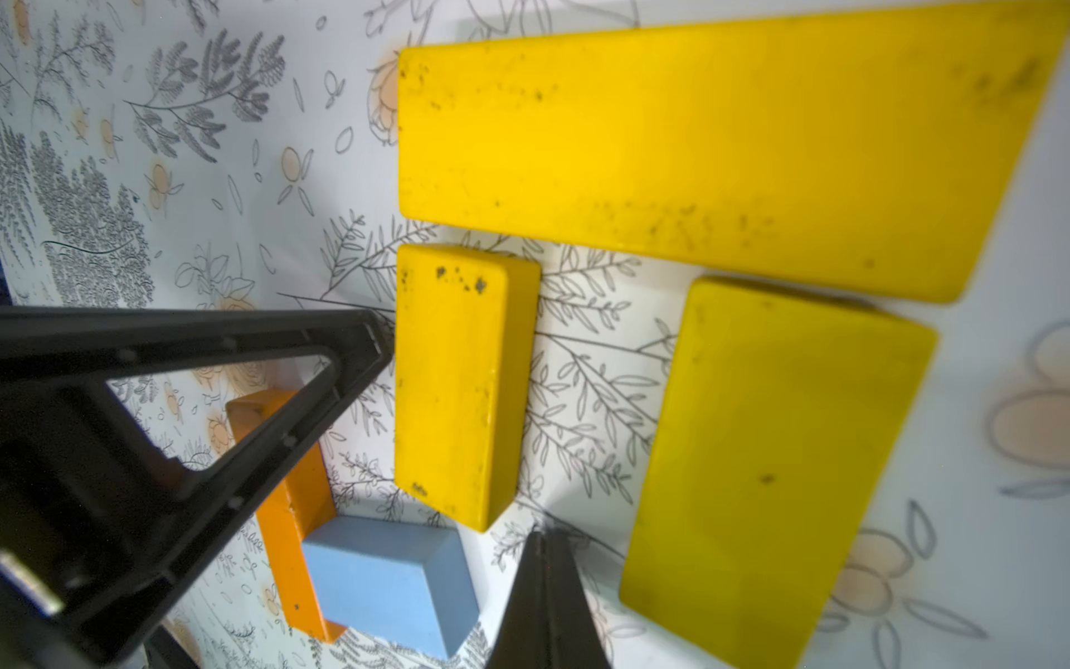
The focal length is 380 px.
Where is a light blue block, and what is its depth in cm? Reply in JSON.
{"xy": [392, 581], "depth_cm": 11.1}
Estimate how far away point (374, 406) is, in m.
0.122
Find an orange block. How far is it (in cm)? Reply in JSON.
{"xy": [295, 509], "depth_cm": 13.0}
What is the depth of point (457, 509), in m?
0.090
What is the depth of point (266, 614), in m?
0.193
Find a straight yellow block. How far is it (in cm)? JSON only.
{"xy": [466, 294], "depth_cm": 7.8}
